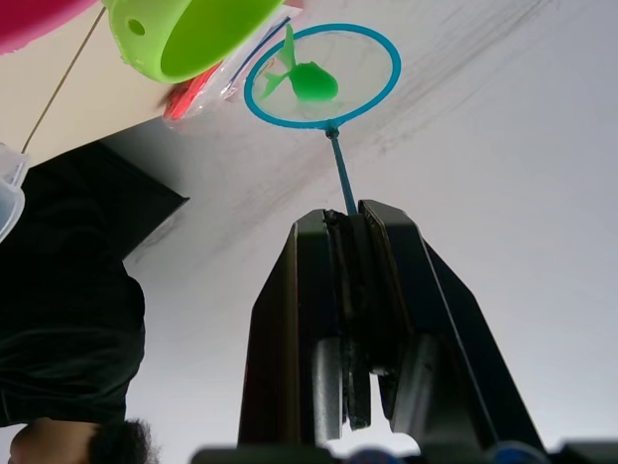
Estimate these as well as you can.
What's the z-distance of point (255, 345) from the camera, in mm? 64 millimeters.
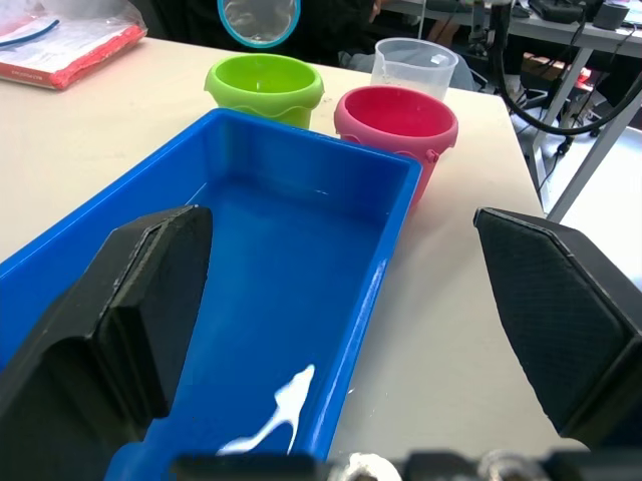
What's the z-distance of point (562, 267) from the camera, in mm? 66 millimeters.
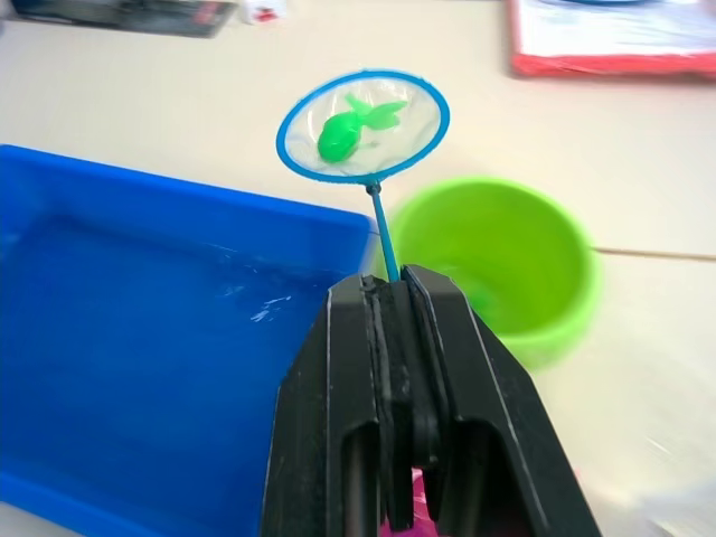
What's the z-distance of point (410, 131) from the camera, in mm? 189 millimeters.
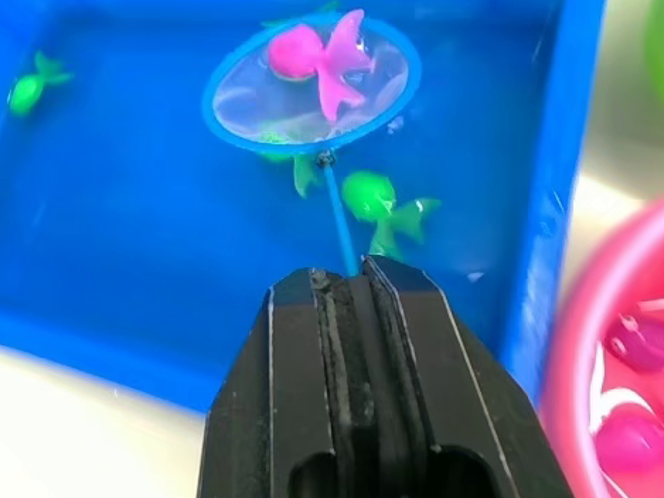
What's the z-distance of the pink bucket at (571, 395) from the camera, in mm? 118 millimeters.
